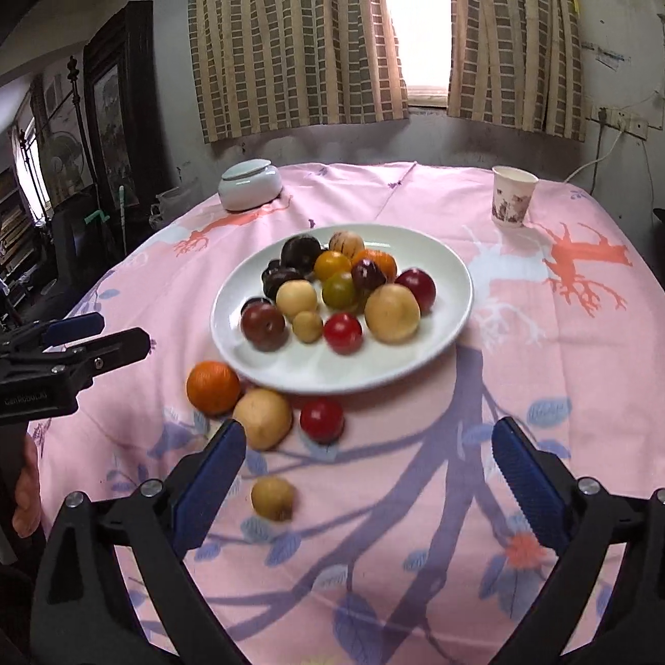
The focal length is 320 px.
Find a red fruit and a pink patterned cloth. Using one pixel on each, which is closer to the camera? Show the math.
Red fruit: pixel (322, 419), depth ≈ 20.3 cm
Pink patterned cloth: pixel (554, 358), depth ≈ 24.5 cm
Comparison: 20.3 < 24.5
Answer: red fruit
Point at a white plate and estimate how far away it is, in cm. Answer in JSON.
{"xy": [441, 302], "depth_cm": 29.7}
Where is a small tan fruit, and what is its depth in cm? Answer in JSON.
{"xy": [272, 498], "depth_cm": 16.6}
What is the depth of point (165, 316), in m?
0.335
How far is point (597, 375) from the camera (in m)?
0.223
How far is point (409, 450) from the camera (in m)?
0.206
